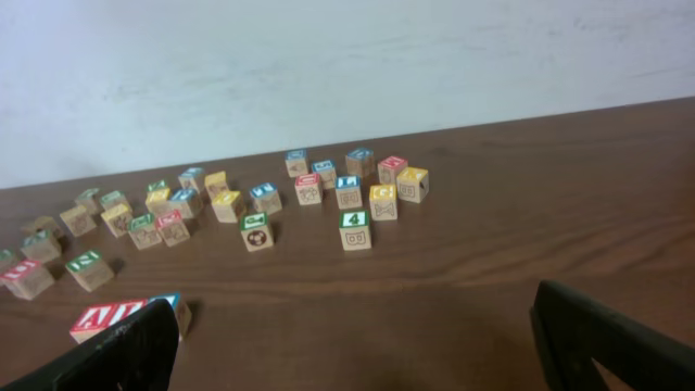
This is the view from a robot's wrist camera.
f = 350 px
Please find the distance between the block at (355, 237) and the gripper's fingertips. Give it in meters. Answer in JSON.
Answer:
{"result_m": 0.28}
